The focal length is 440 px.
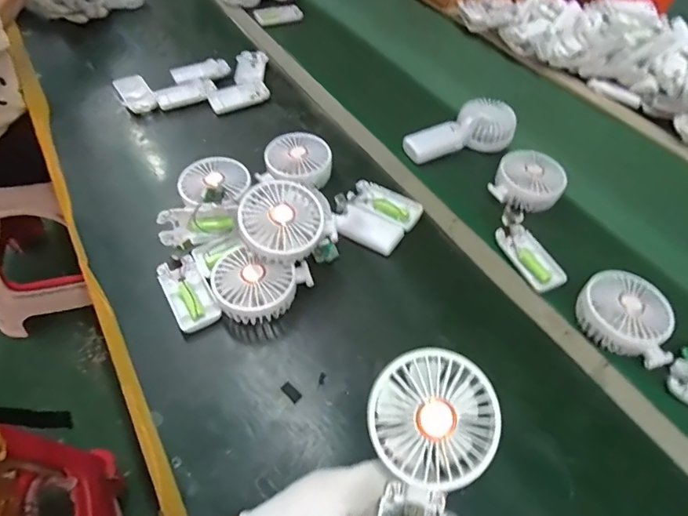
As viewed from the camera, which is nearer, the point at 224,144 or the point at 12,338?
the point at 224,144

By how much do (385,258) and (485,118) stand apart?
301mm

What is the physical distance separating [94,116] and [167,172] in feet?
0.56

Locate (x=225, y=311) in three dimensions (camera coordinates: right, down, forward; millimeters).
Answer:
(-127, 58, 472)

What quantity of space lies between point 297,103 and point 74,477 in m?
0.74

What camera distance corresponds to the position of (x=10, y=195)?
2.979 ft

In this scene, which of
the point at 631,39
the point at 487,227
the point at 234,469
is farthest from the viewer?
the point at 631,39

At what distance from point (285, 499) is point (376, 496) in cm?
6.3

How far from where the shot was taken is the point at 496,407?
11.86 inches

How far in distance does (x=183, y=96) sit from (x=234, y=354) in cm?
47.5

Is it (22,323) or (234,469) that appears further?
(22,323)

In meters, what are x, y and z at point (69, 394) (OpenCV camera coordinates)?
(-0.704, 0.351, 1.130)

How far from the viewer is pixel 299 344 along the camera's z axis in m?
0.47

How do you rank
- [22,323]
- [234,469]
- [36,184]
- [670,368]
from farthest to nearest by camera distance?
[22,323] > [36,184] > [670,368] > [234,469]

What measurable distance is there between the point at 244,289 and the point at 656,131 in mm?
728

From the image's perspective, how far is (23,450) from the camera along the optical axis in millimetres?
697

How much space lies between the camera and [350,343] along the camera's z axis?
1.578 feet

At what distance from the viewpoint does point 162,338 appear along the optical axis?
0.46m

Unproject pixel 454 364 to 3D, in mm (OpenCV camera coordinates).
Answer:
(77, 74, 307)

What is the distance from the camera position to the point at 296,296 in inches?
19.98

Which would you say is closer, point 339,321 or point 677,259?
point 339,321

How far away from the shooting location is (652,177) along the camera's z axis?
619 mm

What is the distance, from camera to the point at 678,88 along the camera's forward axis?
2.426ft
